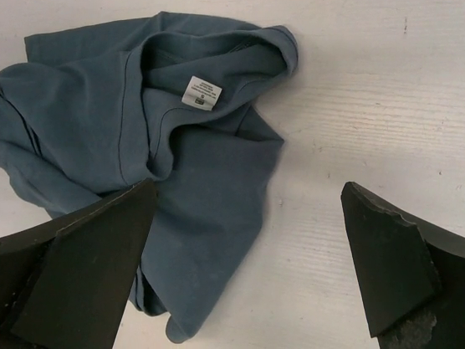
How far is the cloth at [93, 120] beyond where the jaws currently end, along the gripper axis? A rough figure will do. 13 centimetres along the approach axis.
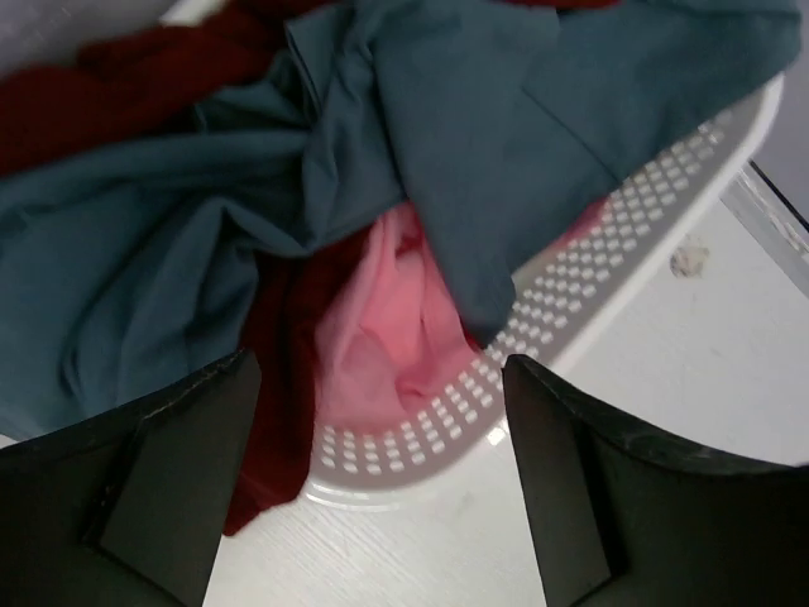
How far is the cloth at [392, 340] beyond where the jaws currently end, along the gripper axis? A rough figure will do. 8 centimetres along the approach axis.
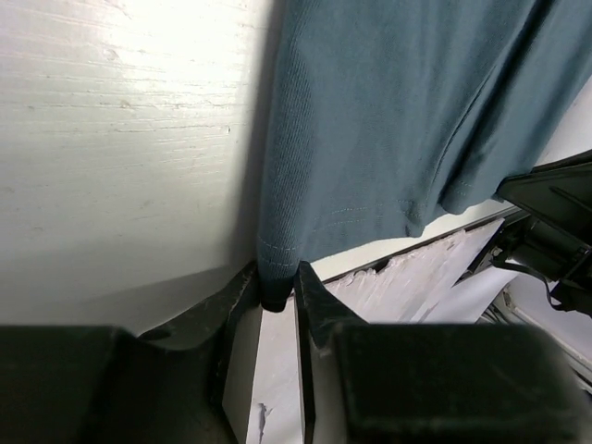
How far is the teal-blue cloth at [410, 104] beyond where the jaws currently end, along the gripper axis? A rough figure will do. 5 centimetres along the approach axis.
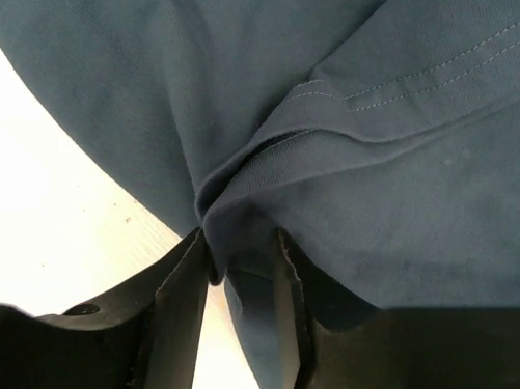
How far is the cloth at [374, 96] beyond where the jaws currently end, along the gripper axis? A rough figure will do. 3 centimetres along the approach axis.
